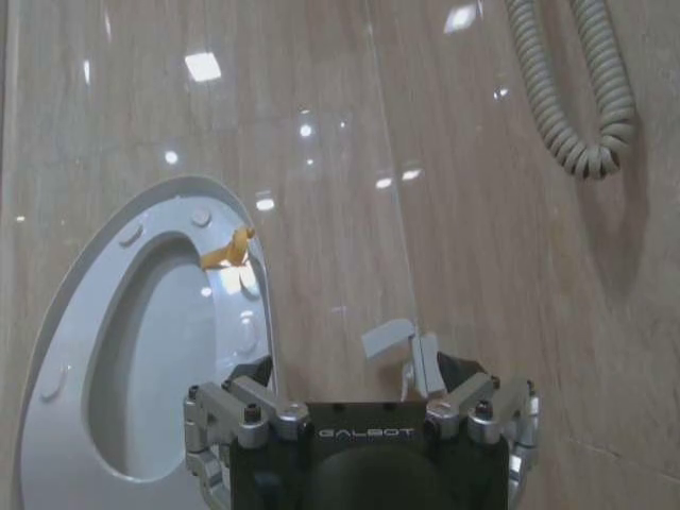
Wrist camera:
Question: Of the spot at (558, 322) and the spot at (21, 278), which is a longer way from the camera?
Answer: the spot at (21, 278)

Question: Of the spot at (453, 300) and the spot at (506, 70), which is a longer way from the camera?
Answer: the spot at (453, 300)

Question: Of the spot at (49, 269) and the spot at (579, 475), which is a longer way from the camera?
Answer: the spot at (49, 269)

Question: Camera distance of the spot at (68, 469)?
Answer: approximately 19 in

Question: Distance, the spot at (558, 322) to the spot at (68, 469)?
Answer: approximately 25 in

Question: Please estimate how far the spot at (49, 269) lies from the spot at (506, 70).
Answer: approximately 43 in

